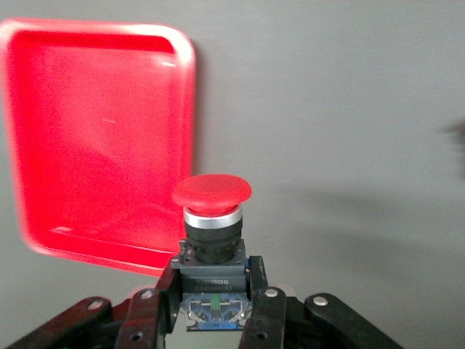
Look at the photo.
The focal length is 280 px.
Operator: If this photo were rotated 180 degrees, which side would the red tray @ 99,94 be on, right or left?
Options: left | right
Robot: right
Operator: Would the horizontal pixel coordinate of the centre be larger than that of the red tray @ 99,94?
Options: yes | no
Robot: yes
